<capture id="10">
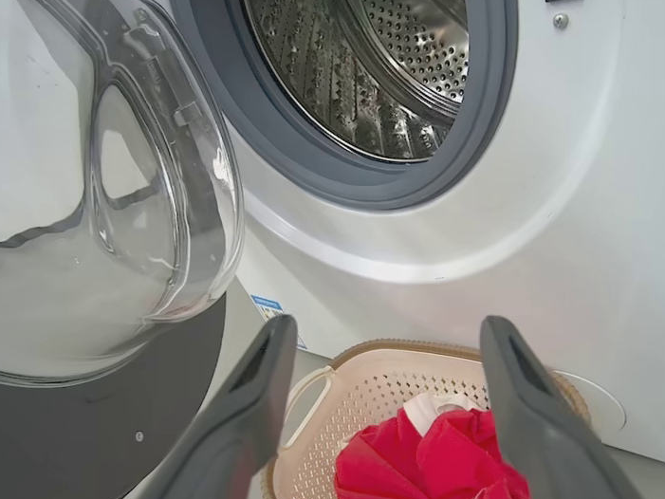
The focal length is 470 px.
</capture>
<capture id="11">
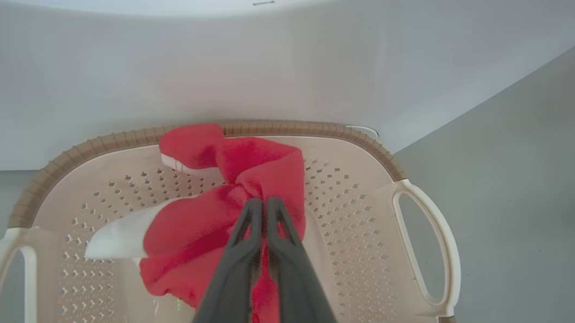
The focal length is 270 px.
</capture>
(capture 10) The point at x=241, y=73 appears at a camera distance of 52.0 cm.
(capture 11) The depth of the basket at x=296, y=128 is 23.3 cm.
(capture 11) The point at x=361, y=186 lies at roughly 26.0 cm from the camera.
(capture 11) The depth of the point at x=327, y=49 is 15.6 cm.
